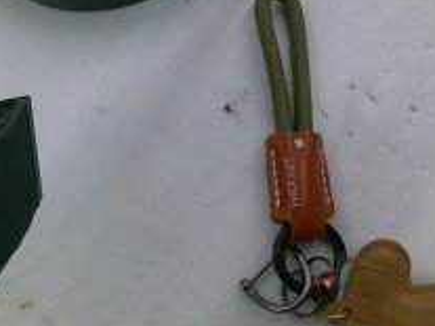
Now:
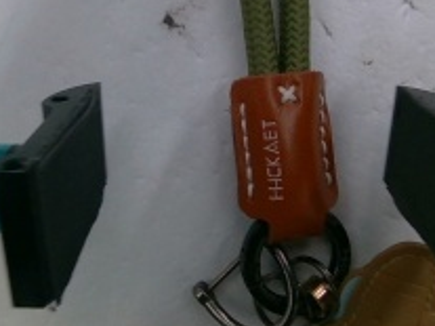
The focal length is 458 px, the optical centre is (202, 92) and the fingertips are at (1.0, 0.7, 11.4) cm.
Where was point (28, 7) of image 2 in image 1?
[142, 100]
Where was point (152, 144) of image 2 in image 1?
[213, 183]
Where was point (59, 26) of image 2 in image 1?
[160, 111]
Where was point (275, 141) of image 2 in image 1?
[292, 170]
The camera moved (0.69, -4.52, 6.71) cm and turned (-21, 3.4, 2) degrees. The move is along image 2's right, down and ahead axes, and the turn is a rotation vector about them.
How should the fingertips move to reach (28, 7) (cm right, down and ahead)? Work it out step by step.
In image 1: (142, 100)
Lens distortion: small
Without the rotation = (142, 100) rotated by (21, -3.4, -2) degrees = (106, -73)
Parallax in y = -73 - 7 = -80 px
Pixels from centre = -73 - 92 = -165 px
Depth = (focal length × move down - pixels from centre × move ahead) / parallax = (458 × (-4.52) - (-165) × 6.71) / (-80) = (-2070.16 - (-1107.15)) / (-80) = -963.01 / (-80) = 12.0 cm
Right of the camera = (x - centre x) × depth / focal length = (28 - 202) × 12.0 / 458 = -4.6 cm
Down from the camera = (y - centre y) × depth / focal length = (7 - 92) × 12.0 / 458 = -2.2 cm
From the fingertips = (right, down, depth) - fingertips = (-4.6, -2.2, 12.0) - (1.0, 0.7, 11.4) = (-5.6, -2.9, 0.6) cm
Between the fingers? no
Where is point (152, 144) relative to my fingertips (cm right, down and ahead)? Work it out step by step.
In image 1: (213, 183)
Lens distortion: small
Without the rotation = (213, 183) rotated by (21, -3.4, -2) degrees = (186, 13)
Parallax in y = 13 - 144 = -131 px
Pixels from centre = 13 - 92 = -79 px
Depth = (focal length × move down - pixels from centre × move ahead) / parallax = (458 × (-4.52) - (-79) × 6.71) / (-131) = (-2070.16 - (-530.09)) / (-131) = -1540.07 / (-131) = 11.8 cm
Right of the camera = (x - centre x) × depth / focal length = (152 - 202) × 11.8 / 458 = -1.3 cm
Down from the camera = (y - centre y) × depth / focal length = (144 - 92) × 11.8 / 458 = 1.3 cm
From the fingertips = (right, down, depth) - fingertips = (-1.3, 1.3, 11.8) - (1.0, 0.7, 11.4) = (-2.3, 0.6, 0.4) cm
Between the fingers? maybe
